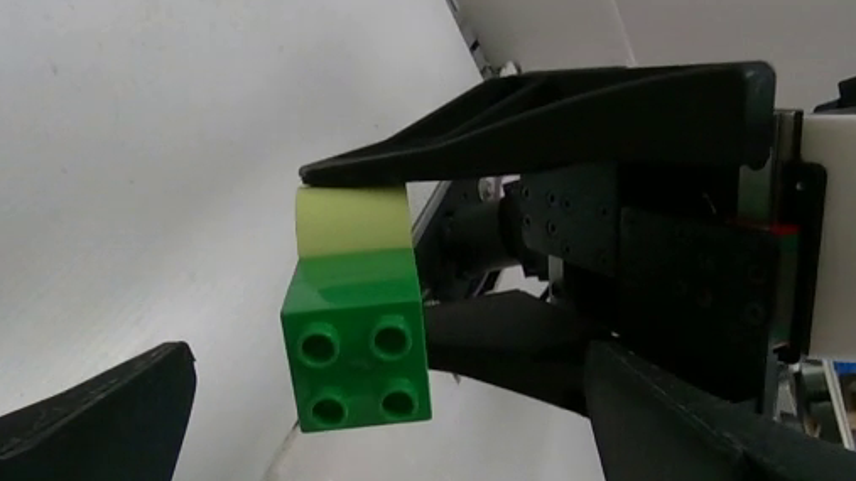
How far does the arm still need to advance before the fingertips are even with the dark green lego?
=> 6 mm
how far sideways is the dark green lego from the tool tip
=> Left: 6 mm
